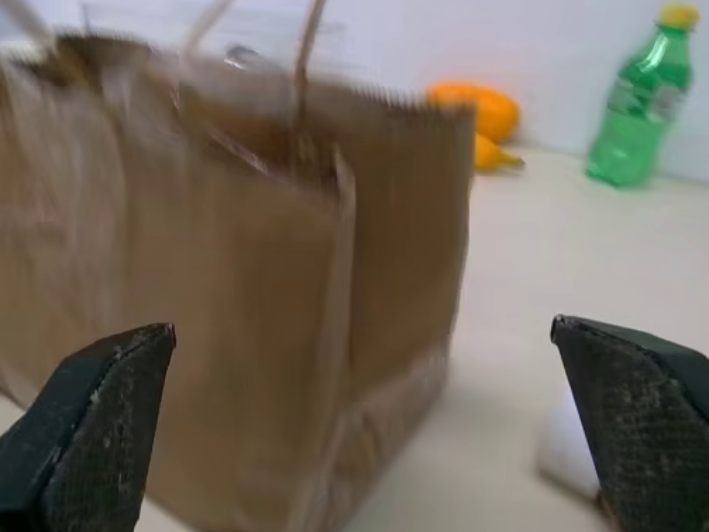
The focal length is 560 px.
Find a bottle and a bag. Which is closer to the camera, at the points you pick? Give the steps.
Bottle: at (654, 81), depth ≈ 52.9 cm
Bag: at (106, 186), depth ≈ 15.3 cm
Depths: 15.3 < 52.9
Closer to the camera: bag
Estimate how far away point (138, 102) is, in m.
0.148
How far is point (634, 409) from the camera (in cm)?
7.8
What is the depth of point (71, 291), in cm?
17.4
